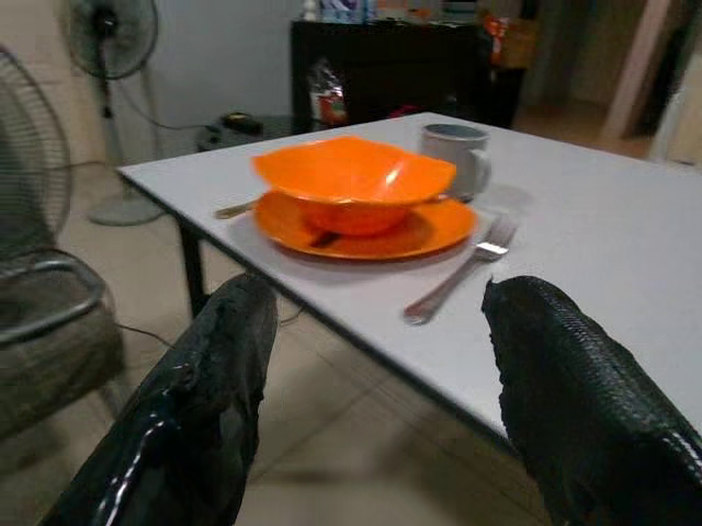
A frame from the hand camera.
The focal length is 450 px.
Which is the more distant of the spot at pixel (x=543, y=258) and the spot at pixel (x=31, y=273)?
spot at pixel (x=31, y=273)

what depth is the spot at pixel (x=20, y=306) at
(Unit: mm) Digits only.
756

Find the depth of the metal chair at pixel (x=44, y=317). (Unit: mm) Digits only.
729

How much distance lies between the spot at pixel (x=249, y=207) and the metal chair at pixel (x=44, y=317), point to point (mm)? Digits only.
477

